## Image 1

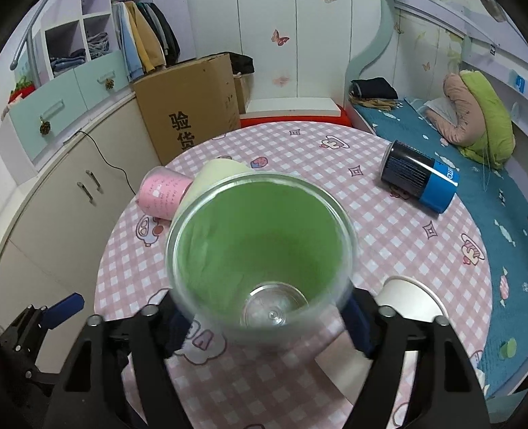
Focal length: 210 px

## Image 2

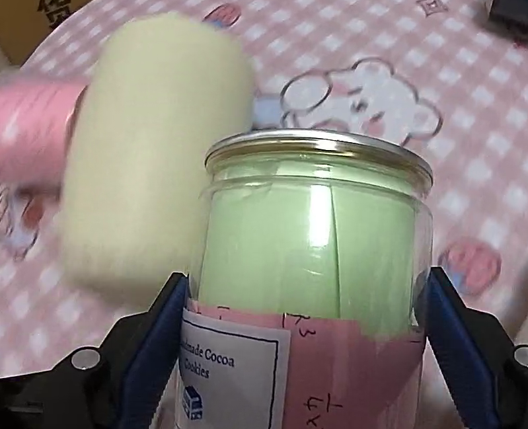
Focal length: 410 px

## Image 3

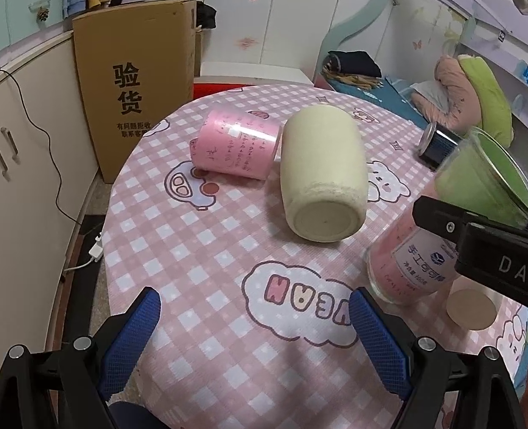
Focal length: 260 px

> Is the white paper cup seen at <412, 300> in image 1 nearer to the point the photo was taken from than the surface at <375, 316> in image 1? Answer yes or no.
No.
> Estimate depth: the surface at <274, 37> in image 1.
107.9 centimeters.
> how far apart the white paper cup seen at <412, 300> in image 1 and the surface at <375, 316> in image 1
6.7 centimeters.
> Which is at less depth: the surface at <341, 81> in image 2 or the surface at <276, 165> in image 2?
The surface at <276, 165> in image 2.
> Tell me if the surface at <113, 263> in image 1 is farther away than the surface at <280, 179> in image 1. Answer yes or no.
Yes.
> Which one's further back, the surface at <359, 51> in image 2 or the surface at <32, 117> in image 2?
The surface at <359, 51> in image 2.
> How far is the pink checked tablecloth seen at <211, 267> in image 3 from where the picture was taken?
18.5 centimeters.
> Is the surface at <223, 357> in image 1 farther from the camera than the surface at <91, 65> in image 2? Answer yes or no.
No.
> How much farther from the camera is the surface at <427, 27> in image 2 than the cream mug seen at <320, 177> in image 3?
5.9 centimeters.
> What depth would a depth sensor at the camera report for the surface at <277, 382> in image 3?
13.7 centimeters.
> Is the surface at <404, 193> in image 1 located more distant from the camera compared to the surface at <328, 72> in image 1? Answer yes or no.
No.
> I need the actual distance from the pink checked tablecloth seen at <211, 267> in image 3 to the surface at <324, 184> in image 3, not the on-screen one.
9.9 centimeters.
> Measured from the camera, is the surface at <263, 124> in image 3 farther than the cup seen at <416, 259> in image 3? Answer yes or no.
Yes.
